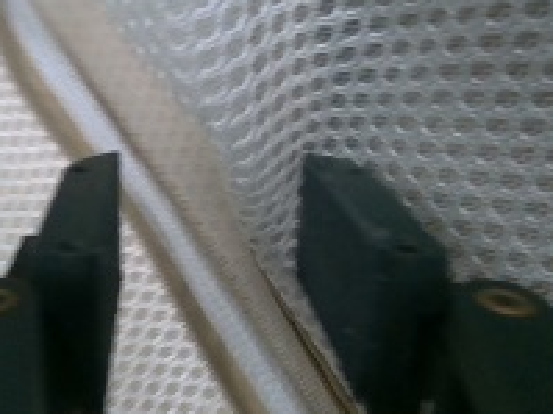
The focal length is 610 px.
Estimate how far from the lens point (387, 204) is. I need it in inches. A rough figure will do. 4 in
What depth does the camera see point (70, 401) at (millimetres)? 74 mm
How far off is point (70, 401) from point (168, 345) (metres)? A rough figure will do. 0.05 m
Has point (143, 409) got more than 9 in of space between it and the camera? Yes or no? no
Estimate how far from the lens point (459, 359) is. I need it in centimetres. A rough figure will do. 7 cm
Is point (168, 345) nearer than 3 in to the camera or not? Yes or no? no
